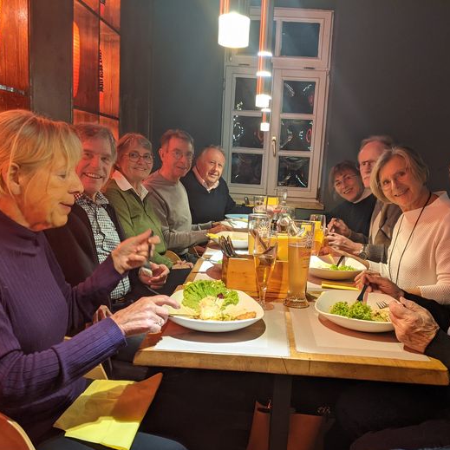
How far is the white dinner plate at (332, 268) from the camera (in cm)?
207.5
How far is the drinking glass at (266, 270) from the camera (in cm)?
155.8
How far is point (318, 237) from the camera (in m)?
2.510
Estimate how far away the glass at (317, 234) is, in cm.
254.7
